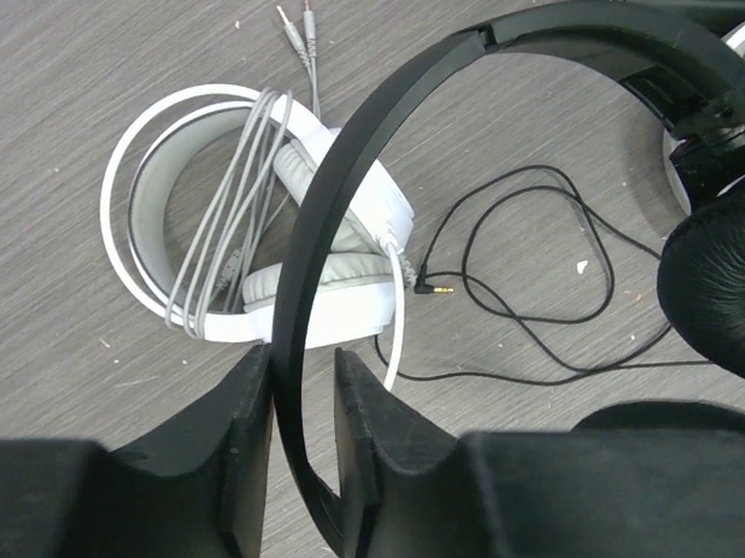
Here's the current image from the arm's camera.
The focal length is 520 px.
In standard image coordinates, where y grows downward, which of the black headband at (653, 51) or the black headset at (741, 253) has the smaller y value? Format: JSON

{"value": "the black headband"}

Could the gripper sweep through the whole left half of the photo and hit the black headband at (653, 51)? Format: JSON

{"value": "no"}

